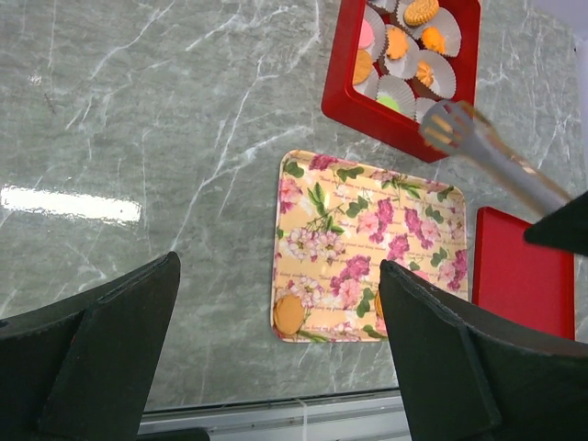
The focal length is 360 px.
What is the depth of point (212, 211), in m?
0.38
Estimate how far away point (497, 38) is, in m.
0.65
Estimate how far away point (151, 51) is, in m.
0.37
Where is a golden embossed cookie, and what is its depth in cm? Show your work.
Pixel: (397, 50)
Edge pixels: (397, 28), (397, 59)
Size in pixels = 59 − 28 = 31 px
Actual size ≈ 4.3 cm
Depth = focal length × actual size / size in pixels = 360 × 4.3 / 31 = 49.9 cm
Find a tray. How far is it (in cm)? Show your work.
Pixel: (350, 215)
Edge pixels: (366, 340), (377, 168)
Size in pixels = √((377 − 366)² + (340 − 168)²) = 172 px
Actual size ≈ 21.4 cm
Depth = focal length × actual size / size in pixels = 360 × 21.4 / 172 = 44.8 cm
